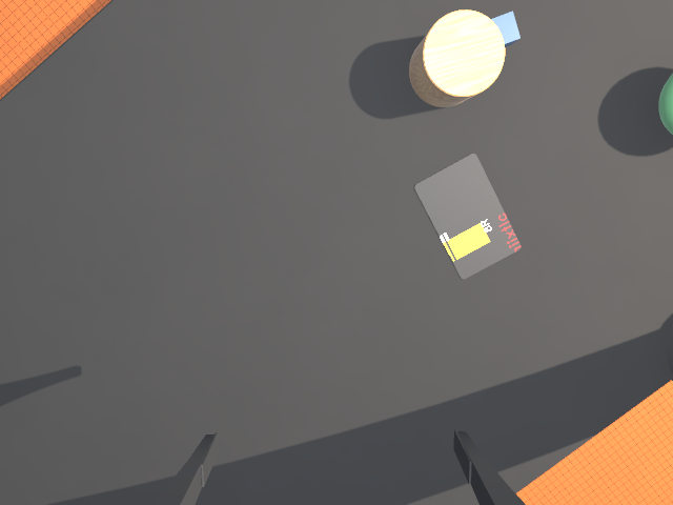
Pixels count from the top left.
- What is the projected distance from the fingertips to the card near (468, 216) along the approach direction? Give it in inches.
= 9.4
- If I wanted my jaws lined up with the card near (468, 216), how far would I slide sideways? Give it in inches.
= right: 4.2
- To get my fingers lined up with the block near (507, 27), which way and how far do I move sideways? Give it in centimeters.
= right: 12.3
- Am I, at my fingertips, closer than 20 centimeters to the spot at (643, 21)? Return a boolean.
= false
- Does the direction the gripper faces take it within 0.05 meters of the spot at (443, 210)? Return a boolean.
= false
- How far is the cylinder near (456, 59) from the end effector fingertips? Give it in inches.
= 10.2
